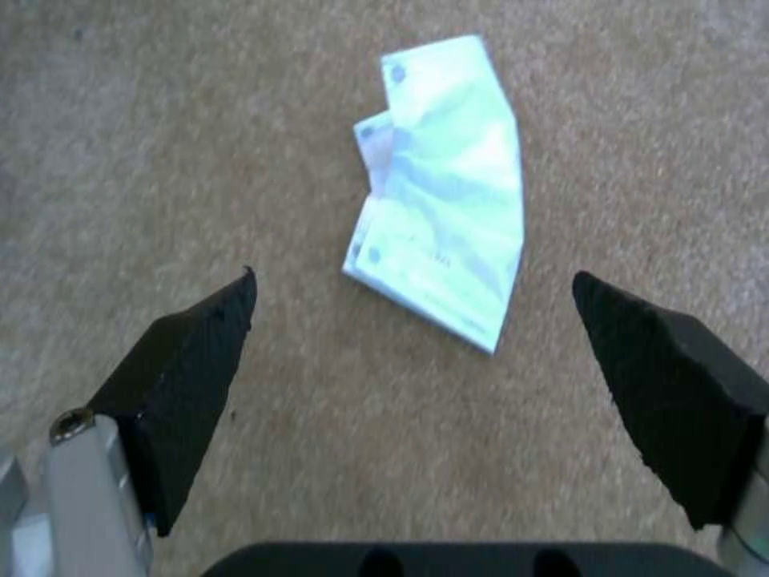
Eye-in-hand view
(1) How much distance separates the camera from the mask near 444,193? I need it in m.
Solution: Around 0.211 meters.
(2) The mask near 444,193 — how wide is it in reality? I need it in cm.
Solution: Approximately 8.6 centimeters.
